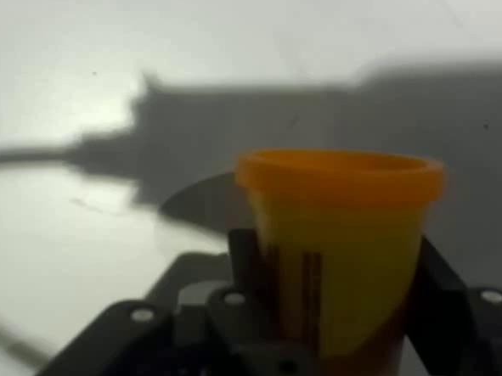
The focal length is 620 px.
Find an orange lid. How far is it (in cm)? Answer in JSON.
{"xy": [330, 177], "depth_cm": 13.1}
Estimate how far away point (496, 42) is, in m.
0.194
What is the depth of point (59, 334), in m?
0.197
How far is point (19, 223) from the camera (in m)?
0.195
